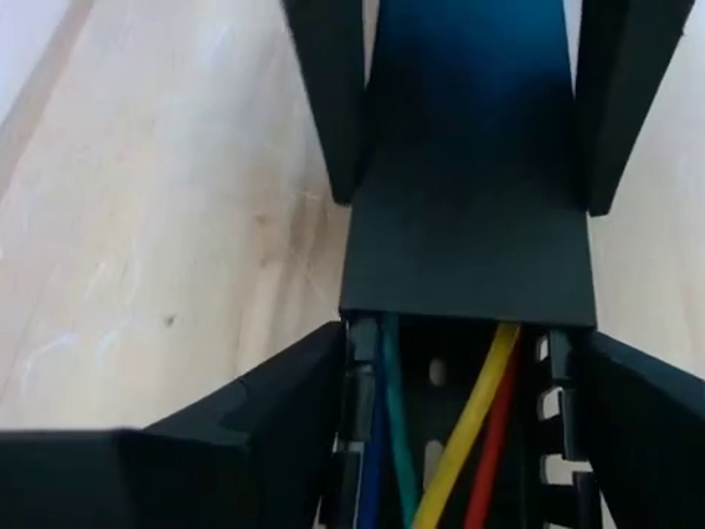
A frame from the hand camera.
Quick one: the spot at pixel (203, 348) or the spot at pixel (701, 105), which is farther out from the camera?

The farther one is the spot at pixel (701, 105).

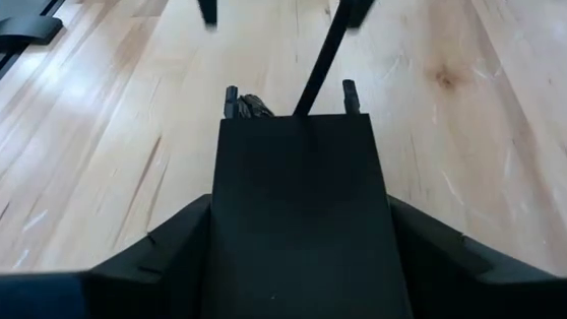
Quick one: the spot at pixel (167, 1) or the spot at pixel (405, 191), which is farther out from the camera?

The farther one is the spot at pixel (167, 1).

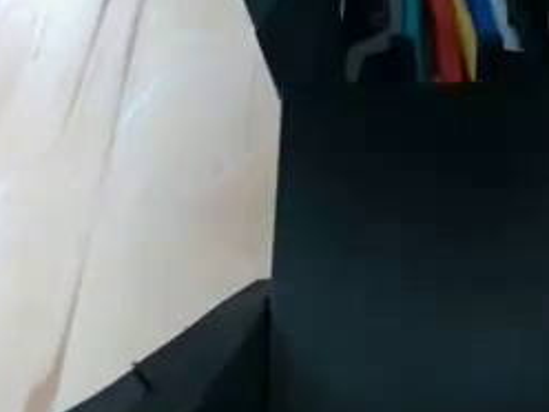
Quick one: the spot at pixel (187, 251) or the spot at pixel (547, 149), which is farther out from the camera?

The farther one is the spot at pixel (187, 251).

